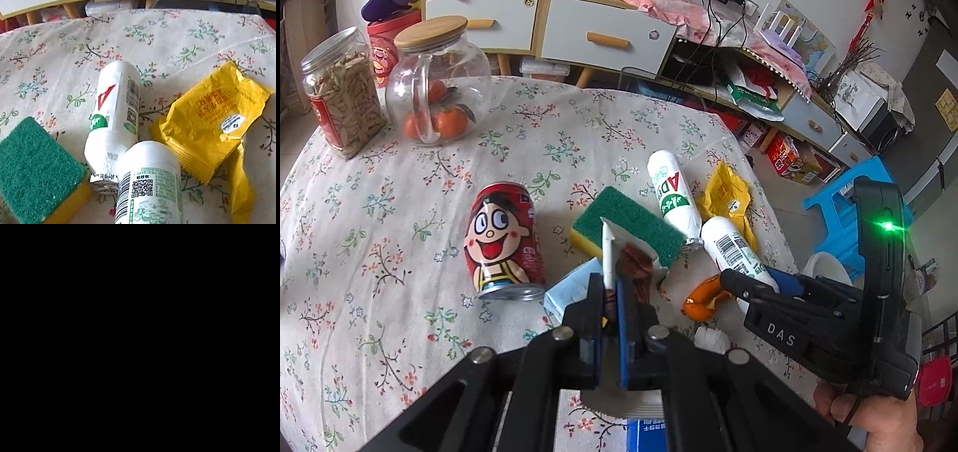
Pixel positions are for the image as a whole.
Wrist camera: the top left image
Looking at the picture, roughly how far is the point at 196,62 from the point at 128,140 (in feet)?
0.448

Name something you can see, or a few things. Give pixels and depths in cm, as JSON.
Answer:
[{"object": "yellow wrapper", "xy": [212, 118], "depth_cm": 19.1}, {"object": "green-and-yellow sponge", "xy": [38, 176], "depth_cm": 15.5}]

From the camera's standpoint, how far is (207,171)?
0.490 feet

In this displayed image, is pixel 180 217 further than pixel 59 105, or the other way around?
pixel 59 105

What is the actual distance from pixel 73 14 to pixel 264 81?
766mm

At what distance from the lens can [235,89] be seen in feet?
0.685

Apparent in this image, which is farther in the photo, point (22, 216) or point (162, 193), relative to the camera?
point (22, 216)

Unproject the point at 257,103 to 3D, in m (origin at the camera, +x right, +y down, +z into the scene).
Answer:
(0.103, -0.012, 0.194)

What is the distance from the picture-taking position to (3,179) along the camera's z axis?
0.519 feet

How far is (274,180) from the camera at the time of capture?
15.9 centimetres

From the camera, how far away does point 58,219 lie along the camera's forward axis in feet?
0.481

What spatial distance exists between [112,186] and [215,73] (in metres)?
0.138

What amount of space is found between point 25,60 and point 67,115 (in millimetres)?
143

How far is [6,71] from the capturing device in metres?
0.298

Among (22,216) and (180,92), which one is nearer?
(22,216)

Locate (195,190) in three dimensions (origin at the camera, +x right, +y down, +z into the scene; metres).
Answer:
(0.042, 0.056, 0.164)

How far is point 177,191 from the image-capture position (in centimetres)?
12.1

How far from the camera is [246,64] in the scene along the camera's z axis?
24.8cm
